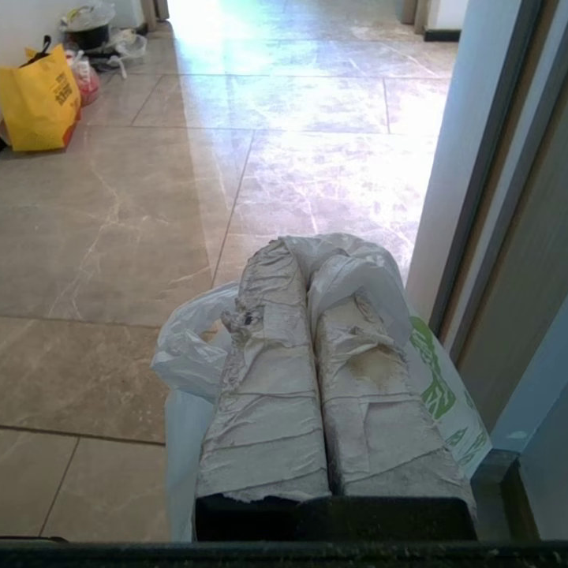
Could a parallel gripper set to 0.4 m close around the bag at pixel <37, 87>? -> Yes
